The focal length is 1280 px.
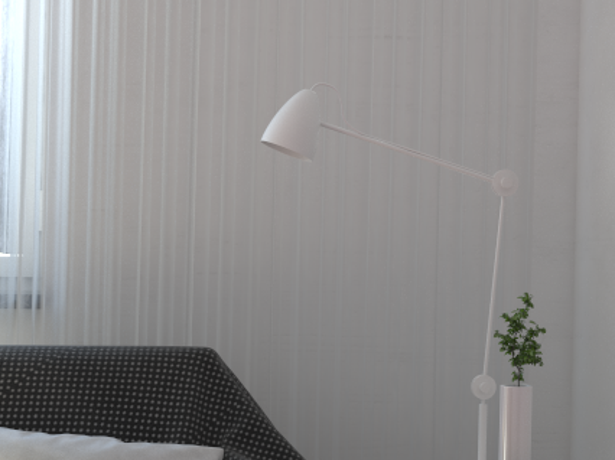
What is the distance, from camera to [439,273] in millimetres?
2911

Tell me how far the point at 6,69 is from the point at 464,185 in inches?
40.1

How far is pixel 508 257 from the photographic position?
292cm

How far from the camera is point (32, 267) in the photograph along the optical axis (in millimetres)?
2779

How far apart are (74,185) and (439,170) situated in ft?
2.61

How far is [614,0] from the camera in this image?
9.14ft

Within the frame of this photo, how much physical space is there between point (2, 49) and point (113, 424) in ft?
2.77

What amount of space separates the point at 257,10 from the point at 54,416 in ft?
3.24

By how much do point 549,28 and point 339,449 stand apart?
3.62 ft

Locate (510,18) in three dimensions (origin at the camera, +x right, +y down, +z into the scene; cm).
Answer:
(47, -49, 293)

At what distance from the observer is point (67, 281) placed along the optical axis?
9.25 feet

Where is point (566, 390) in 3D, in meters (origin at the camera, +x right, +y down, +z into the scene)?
(0.62, 0.38, 3.00)

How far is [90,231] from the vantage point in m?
2.81

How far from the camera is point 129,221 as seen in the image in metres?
2.80

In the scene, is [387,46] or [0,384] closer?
[0,384]

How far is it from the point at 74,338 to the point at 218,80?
0.63 metres

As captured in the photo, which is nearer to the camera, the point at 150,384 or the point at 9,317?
the point at 150,384

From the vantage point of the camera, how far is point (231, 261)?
285 centimetres

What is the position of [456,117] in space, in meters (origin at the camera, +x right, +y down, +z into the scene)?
(0.34, -0.26, 2.89)

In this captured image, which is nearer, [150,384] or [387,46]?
[150,384]

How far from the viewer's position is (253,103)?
2849mm
